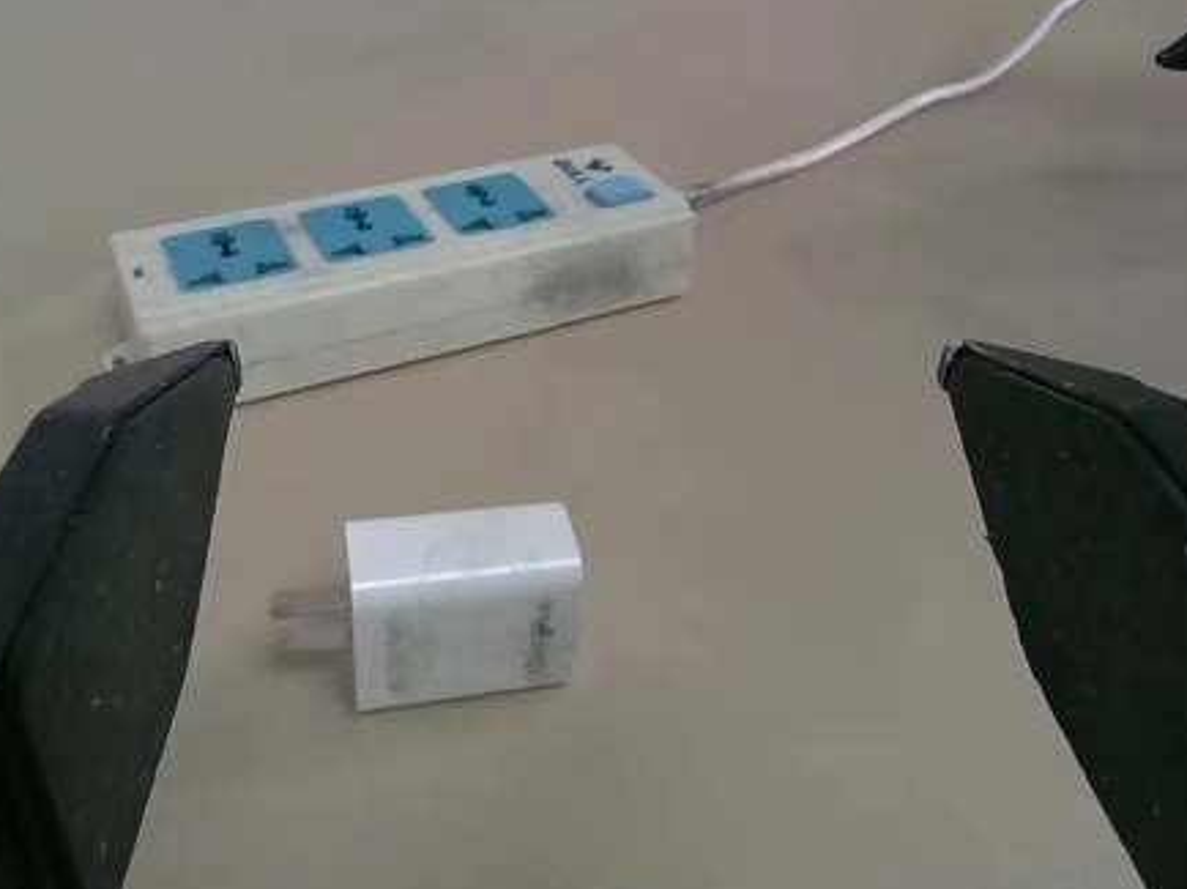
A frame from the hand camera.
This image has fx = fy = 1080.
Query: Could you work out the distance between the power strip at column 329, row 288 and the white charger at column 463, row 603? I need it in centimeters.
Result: 11.1
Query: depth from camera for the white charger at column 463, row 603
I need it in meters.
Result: 0.202
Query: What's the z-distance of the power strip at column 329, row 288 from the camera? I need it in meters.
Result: 0.287
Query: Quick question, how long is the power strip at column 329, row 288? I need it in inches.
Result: 6.5
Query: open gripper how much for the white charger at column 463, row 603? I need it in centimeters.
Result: 3.5
